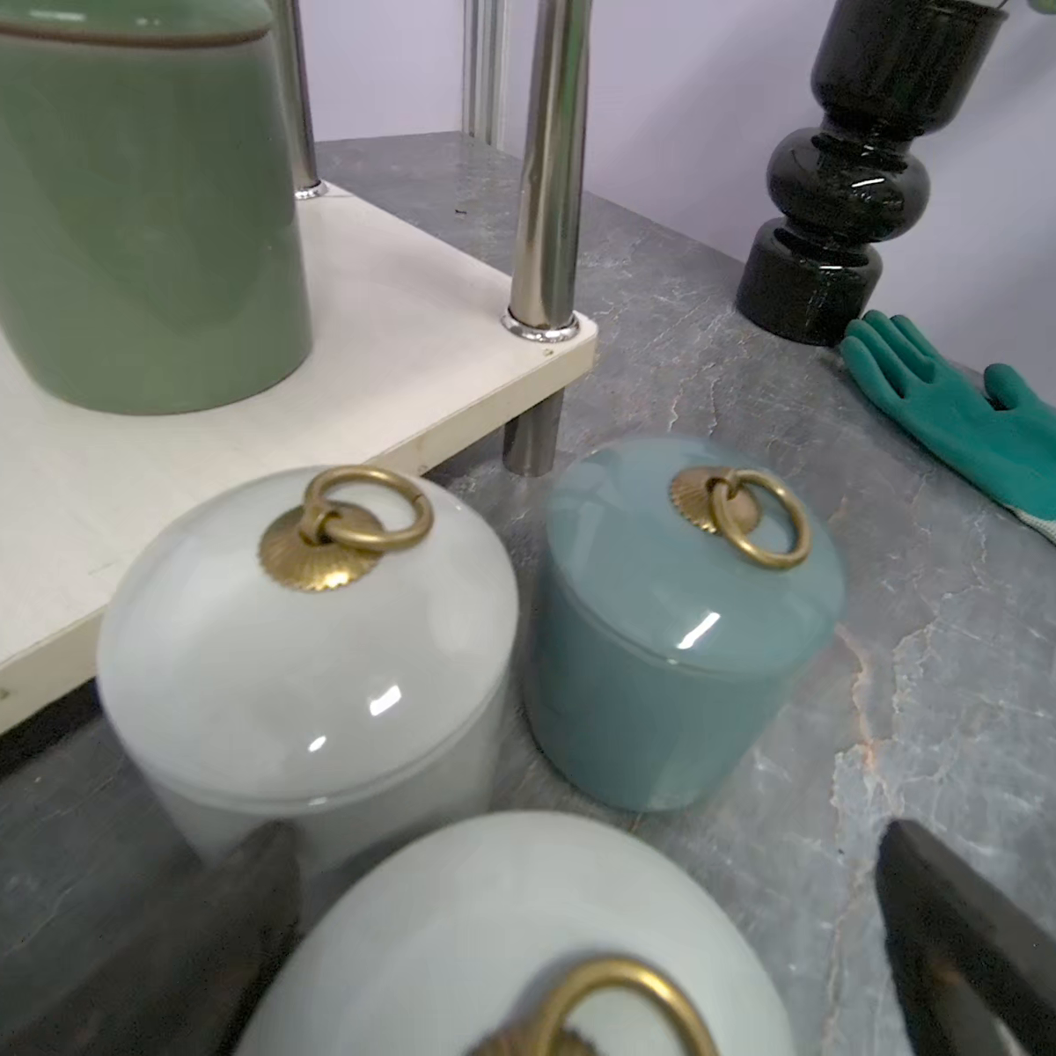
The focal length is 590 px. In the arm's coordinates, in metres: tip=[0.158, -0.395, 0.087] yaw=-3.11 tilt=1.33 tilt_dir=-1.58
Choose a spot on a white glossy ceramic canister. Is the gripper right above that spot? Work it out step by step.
White glossy ceramic canister: pixel (305, 662)
Spot straight below the gripper: (527, 987)
Error right in the picture ~ -0.045 m
Error up in the picture ~ 0.018 m
Picture right, in the arm's axes = (cos(yaw), sin(yaw)) = (cos(-3.11), sin(-3.11)) = (-1.000, -0.032)
Picture up, in the arm's axes = (-sin(yaw), cos(yaw)) = (0.032, -1.000)
Move = error right * picture right + error up * picture up = -0.045 * (-1.000, -0.032) + 0.018 * (0.032, -1.000) = (0.046, -0.017) m
New position = tip + move = (0.158, -0.395) + (0.046, -0.017) = (0.204, -0.412) m
Distance to move = sqrt(0.046**2 + (-0.017)**2) = 0.049 m
Lined up (within 0.02 m)? 0.049 >= 0.02, so no
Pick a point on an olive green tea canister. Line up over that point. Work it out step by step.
Olive green tea canister: pixel (88, 119)
Spot straight below the gripper: (527, 987)
Error right in the picture ~ -0.110 m
Error up in the picture ~ 0.102 m
Picture right, in the arm's axes = (cos(yaw), sin(yaw)) = (cos(-3.11), sin(-3.11)) = (-1.000, -0.032)
Picture up, in the arm's axes = (-sin(yaw), cos(yaw)) = (0.032, -1.000)
Move = error right * picture right + error up * picture up = -0.110 * (-1.000, -0.032) + 0.102 * (0.032, -1.000) = (0.113, -0.098) m
New position = tip + move = (0.158, -0.395) + (0.113, -0.098) = (0.271, -0.493) m
Distance to move = sqrt(0.113**2 + (-0.098)**2) = 0.150 m
Lined up already (within 0.02 m)? 0.150 >= 0.02, so no
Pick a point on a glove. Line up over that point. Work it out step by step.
Glove: pixel (1003, 442)
Spot straight below the gripper: (527, 987)
Error right in the picture ~ 0.260 m
Error up in the picture ~ 0.249 m
Picture right, in the arm's axes = (cos(yaw), sin(yaw)) = (cos(-3.11), sin(-3.11)) = (-1.000, -0.032)
Picture up, in the arm's axes = (-sin(yaw), cos(yaw)) = (0.032, -1.000)
Move = error right * picture right + error up * picture up = 0.260 * (-1.000, -0.032) + 0.249 * (0.032, -1.000) = (-0.252, -0.257) m
New position = tip + move = (0.158, -0.395) + (-0.252, -0.257) = (-0.094, -0.652) m
Distance to move = sqrt((-0.252)**2 + (-0.257)**2) = 0.360 m
Lined up already (within 0.02 m)? 0.360 >= 0.02, so no
